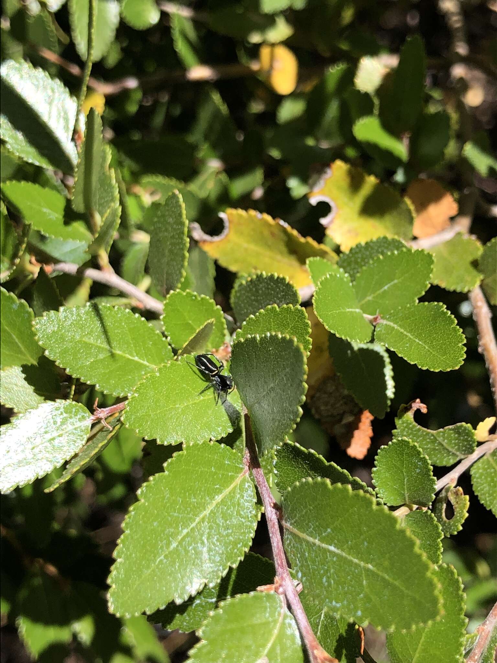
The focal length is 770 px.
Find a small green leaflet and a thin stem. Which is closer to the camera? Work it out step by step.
Small green leaflet: pixel (183, 530), depth ~ 9.5 cm
Thin stem: pixel (112, 284), depth ~ 12.2 cm
Comparison: 9.5 < 12.2
Answer: small green leaflet
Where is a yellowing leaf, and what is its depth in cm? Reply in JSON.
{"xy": [263, 246], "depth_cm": 13.4}
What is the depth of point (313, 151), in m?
0.152
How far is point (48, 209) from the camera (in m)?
0.121
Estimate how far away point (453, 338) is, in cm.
10.5
